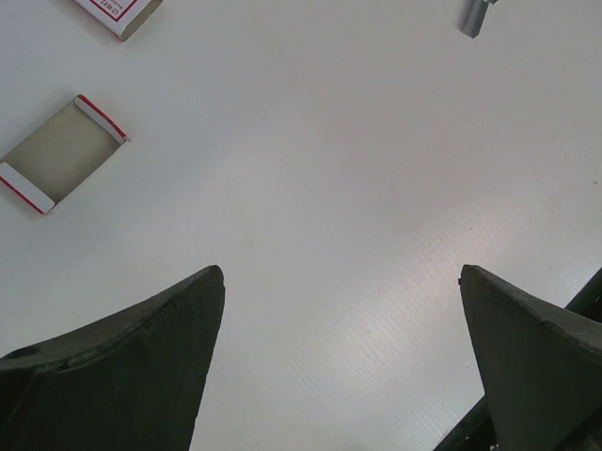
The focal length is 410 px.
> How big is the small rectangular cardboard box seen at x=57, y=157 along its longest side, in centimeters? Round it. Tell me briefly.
That's around 7 cm.
